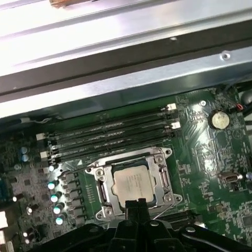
How far is the cpu cover at (105, 184) to the spot at (64, 93)?
A) 250 millimeters B) 163 millimeters C) 385 millimeters D) 106 millimeters
=> B) 163 millimeters
How far does the spot at (244, 146) sit from the spot at (180, 124)?
A) 80 millimeters B) 167 millimeters C) 348 millimeters
=> A) 80 millimeters
Do you think the spot at (180, 124) or the spot at (64, 93) is closer to the camera?
A) the spot at (180, 124) B) the spot at (64, 93)
=> B) the spot at (64, 93)
What distance separates the spot at (220, 218) from the spot at (76, 134)?
A) 99 millimeters B) 195 millimeters
=> B) 195 millimeters
Tell me the distance from the viewpoint to the cpu cover at (105, 184).
A) 120 millimeters B) 235 millimeters
=> B) 235 millimeters
Roughly how far is the spot at (200, 138) from the spot at (81, 127) in the actual scene?
A) 273 millimeters B) 138 millimeters
=> B) 138 millimeters
camera to the spot at (200, 138) distance pls
A) 595 millimeters B) 155 millimeters C) 243 millimeters D) 380 millimeters
=> C) 243 millimeters
